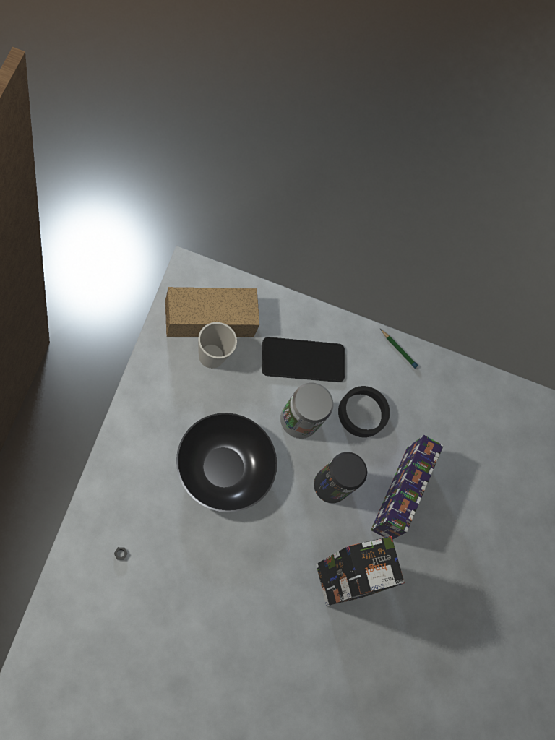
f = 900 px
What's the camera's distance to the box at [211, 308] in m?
1.63 m
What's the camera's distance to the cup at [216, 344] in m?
1.67 m
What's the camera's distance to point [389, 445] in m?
1.68 m
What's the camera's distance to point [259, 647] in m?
1.51 m
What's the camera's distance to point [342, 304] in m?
2.70 m
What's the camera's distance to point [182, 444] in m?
1.56 m
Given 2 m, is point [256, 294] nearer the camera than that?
yes
